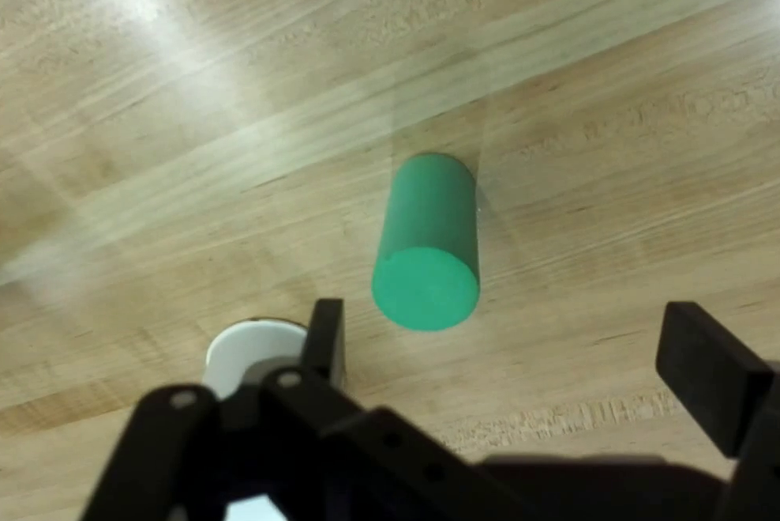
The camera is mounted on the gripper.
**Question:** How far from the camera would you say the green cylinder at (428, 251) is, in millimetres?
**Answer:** 190 mm

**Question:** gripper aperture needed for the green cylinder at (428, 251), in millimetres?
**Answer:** 36 mm

